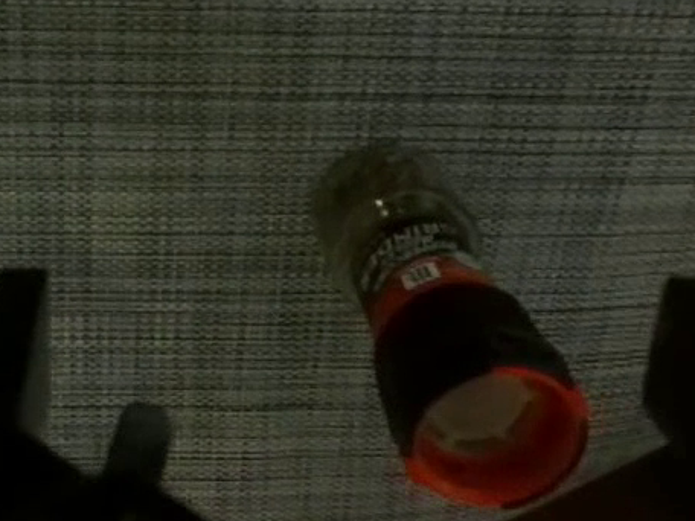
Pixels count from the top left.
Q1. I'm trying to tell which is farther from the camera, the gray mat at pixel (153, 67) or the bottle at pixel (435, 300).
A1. The gray mat.

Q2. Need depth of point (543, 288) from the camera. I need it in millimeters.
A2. 399 millimeters.

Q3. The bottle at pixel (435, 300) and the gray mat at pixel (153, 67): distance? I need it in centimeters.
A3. 11.0 centimeters.

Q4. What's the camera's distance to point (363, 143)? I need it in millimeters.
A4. 349 millimeters.

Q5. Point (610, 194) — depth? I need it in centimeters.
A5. 38.3 centimeters.

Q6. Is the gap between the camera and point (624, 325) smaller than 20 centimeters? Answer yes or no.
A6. No.

